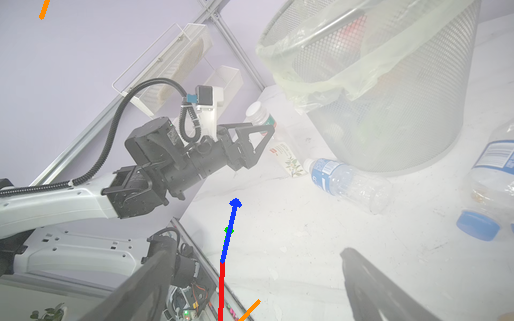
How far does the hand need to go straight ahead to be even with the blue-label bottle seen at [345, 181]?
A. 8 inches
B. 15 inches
A

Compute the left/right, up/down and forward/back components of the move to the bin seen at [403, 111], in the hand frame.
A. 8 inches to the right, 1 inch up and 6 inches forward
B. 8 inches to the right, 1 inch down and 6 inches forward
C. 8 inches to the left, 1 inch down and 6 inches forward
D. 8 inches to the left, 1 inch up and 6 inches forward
A

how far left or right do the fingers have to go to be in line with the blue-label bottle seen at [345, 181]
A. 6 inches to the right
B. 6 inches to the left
A

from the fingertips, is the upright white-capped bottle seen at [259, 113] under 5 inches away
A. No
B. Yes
A

